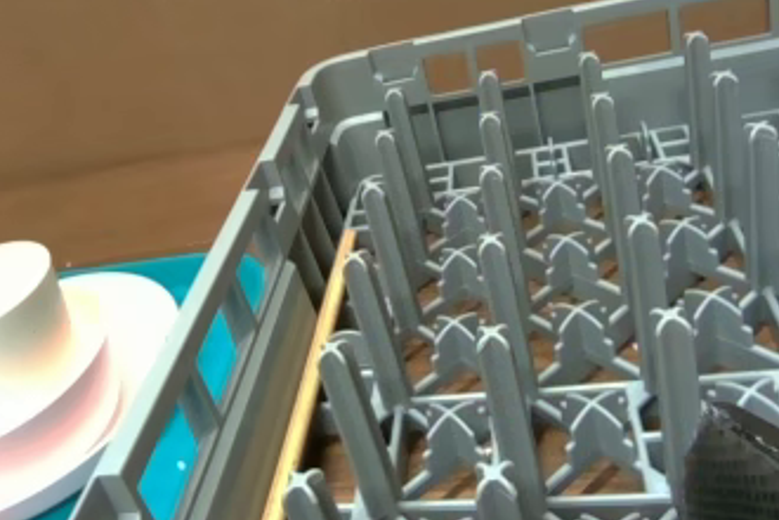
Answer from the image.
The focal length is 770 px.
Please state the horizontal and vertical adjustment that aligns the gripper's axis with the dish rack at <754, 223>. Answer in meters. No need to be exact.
Right: 0.18 m and down: 0.09 m
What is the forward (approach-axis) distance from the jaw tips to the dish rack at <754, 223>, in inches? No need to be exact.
Roughly 8 in
